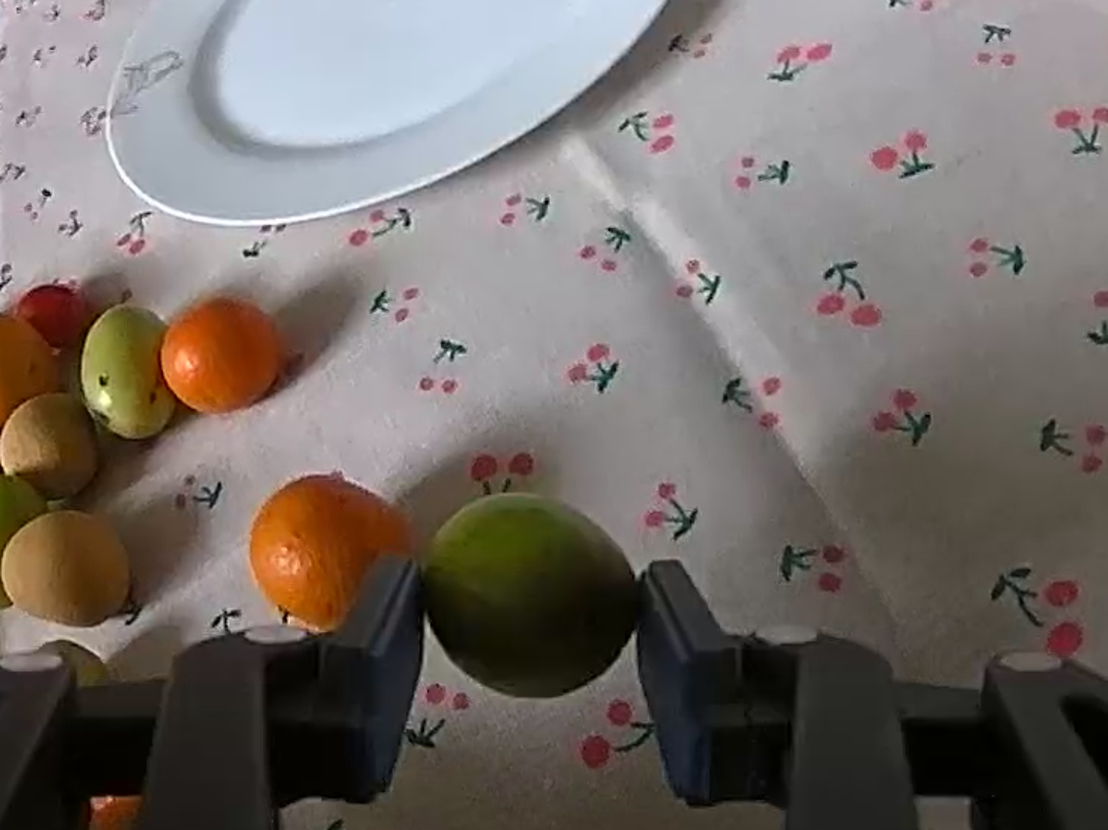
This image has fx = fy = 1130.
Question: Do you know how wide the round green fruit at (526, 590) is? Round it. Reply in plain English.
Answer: roughly 1 inch

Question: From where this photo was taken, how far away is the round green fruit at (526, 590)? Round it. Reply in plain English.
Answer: That's 5 inches.

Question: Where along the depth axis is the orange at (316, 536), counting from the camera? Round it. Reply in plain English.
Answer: I'd say 8 inches.

